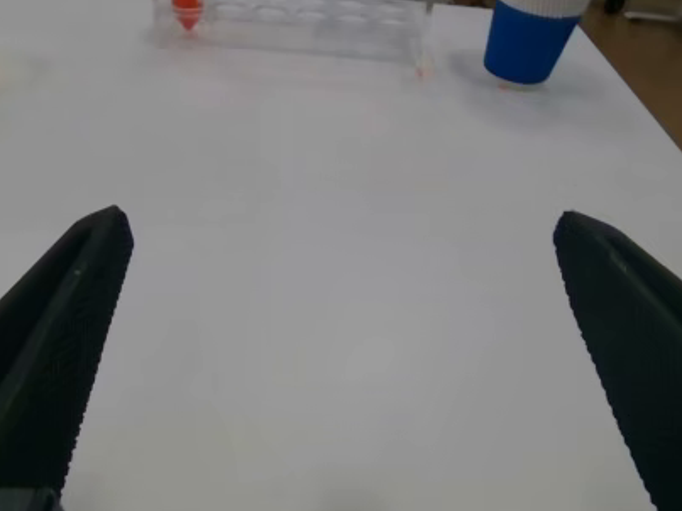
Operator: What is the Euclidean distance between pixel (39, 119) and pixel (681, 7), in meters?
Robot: About 3.577 meters, straight-line.
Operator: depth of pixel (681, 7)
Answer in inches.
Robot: It's roughly 120.0 inches from the lens.
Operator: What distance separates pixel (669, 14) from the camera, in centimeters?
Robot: 294.9 centimeters or so.
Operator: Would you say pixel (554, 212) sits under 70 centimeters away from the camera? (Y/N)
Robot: Y
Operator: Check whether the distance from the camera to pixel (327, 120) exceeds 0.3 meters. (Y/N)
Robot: Y
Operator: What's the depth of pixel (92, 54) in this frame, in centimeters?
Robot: I'd estimate 45.6 centimeters.
